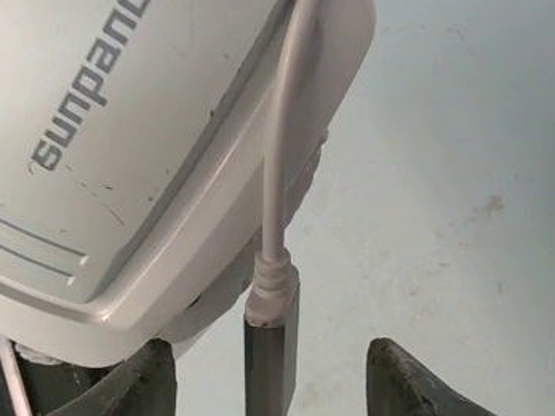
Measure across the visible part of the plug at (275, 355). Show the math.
Physical span ~ 1.0 cm
Edge pixels: (245, 355), (296, 356)
Apparent span = sqrt((296 - 245)**2 + (356 - 355)**2) = 51 px
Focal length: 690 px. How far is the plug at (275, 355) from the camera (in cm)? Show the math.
Depth = focal length * physical span / apparent span = 690 * 1.0 / 51 = 13.5 cm
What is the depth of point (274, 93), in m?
0.110
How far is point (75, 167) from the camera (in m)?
0.112
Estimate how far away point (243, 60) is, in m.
0.107
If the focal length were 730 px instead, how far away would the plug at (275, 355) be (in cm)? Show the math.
Depth = focal length * physical span / apparent span = 730 * 1.0 / 51 = 14.3 cm
